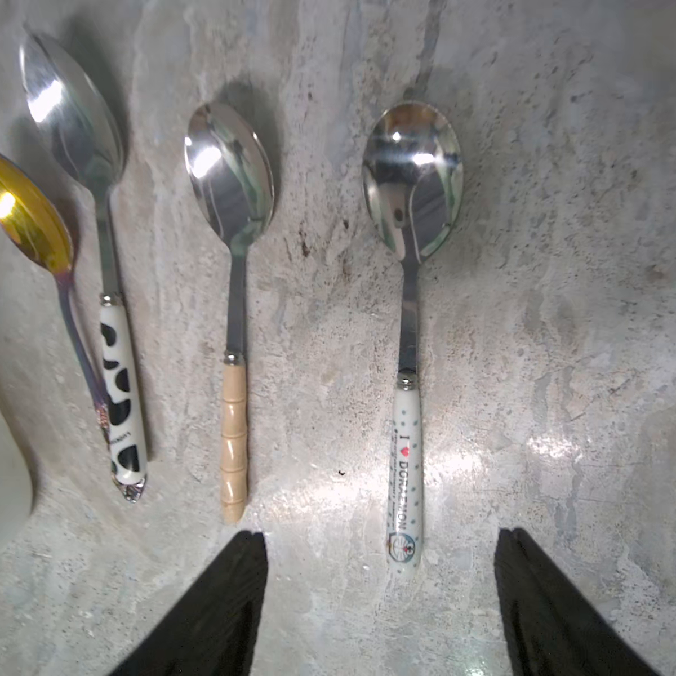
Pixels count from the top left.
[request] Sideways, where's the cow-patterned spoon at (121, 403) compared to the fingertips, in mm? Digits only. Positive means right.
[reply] -115
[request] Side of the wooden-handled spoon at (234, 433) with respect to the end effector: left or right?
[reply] left
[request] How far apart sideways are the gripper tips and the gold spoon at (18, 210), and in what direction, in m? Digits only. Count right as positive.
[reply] -0.149
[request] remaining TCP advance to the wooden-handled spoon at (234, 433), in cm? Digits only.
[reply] 7.0
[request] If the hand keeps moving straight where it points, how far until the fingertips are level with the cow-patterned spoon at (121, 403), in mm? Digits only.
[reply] 80
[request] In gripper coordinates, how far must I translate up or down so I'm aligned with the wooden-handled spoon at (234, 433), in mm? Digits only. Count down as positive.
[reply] 24
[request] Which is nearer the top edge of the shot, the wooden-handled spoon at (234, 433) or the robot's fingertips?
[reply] The wooden-handled spoon at (234, 433)
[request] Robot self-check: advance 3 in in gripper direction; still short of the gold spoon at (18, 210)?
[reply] Yes
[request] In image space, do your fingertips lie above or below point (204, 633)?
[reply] Above
